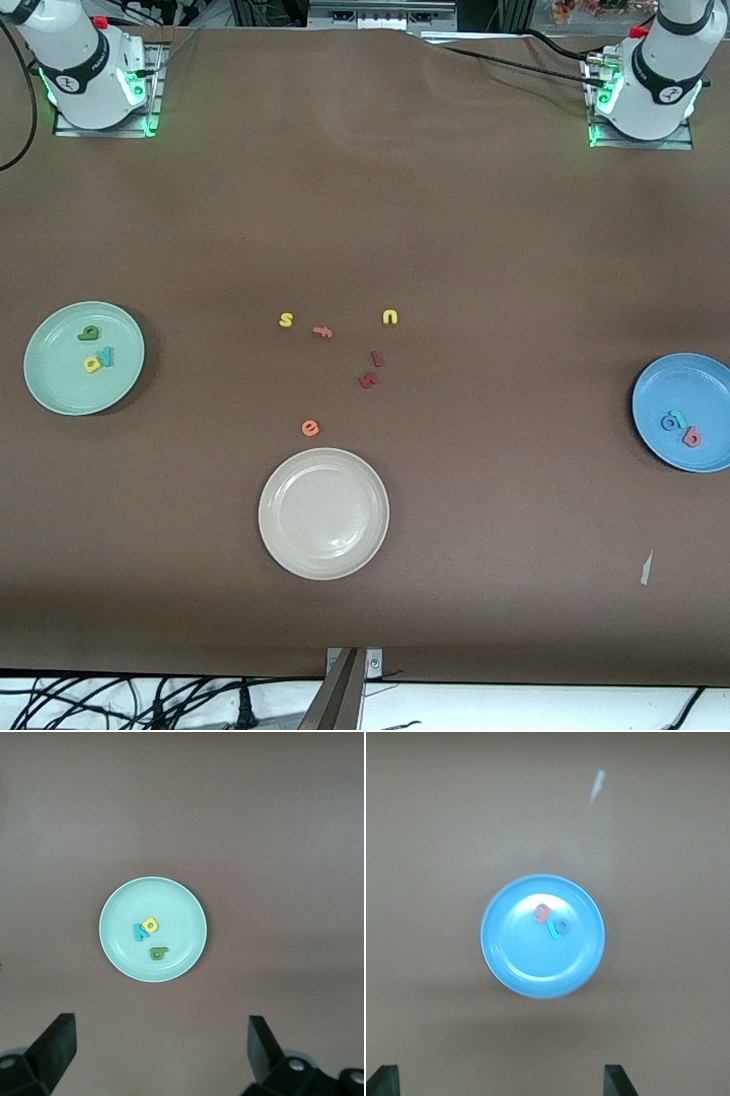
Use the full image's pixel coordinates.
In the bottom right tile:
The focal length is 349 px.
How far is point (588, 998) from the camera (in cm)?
58.6
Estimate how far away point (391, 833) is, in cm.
56.8
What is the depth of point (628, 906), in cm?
57.1
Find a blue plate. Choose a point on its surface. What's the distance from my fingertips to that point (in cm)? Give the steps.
Where the fingertips would meet: pixel (502, 1072), depth ≈ 16.4 cm
Blue plate: pixel (522, 964), depth ≈ 57.3 cm
Forward = object depth - fingertip depth = 57.3 - 16.4 = 40.9 cm
Right of the fingertips ≈ 0.6 cm
Down from the fingertips ≈ -2.4 cm
Total distance = √(forward² + right² + down²) = √(40.9² + 0.6² + (-2.4)²) = 41.0 cm
